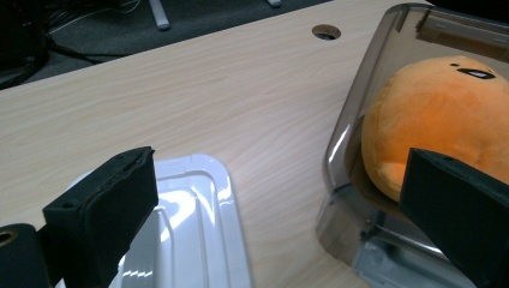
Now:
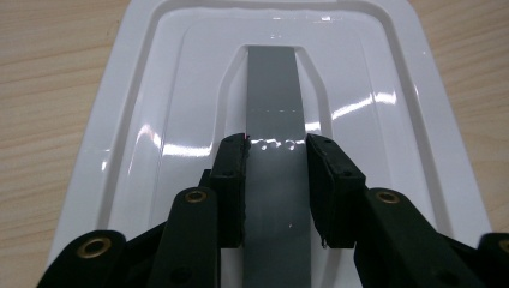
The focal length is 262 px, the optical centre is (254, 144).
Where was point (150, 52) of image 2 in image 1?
hidden
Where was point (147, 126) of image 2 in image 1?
hidden
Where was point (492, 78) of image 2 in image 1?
[274, 202]
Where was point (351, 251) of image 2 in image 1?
out of view
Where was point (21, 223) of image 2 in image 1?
out of view
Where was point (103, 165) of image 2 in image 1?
out of view
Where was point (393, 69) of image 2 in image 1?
[216, 210]
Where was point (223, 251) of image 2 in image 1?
out of view
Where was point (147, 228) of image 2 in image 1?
out of view
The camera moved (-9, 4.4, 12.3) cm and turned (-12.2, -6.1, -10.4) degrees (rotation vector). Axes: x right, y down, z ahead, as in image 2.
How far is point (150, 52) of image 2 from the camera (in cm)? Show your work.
In image 1: hidden, so can't triangulate
Depth: about 14.3 cm
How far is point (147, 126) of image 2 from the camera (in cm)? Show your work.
In image 1: hidden, so can't triangulate
Depth: about 12.7 cm
